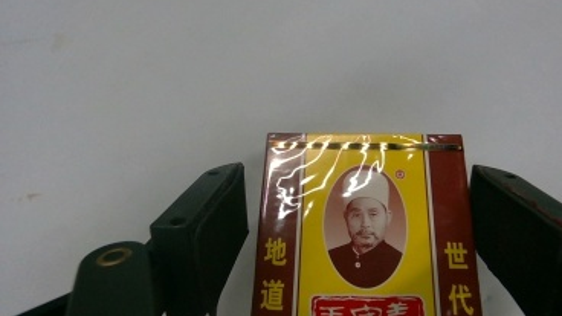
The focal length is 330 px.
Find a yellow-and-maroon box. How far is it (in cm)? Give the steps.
Pixel: (367, 284)
Edges: (258, 241), (472, 241)
Apparent size = 472 - 258 = 214 px
Physical size ≈ 5.7 cm
Distance from the camera = focal length · physical size / apparent size = 330 · 5.7 / 214 = 8.8 cm
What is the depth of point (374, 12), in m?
0.143
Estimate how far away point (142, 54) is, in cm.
14.0
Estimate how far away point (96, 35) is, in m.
0.145
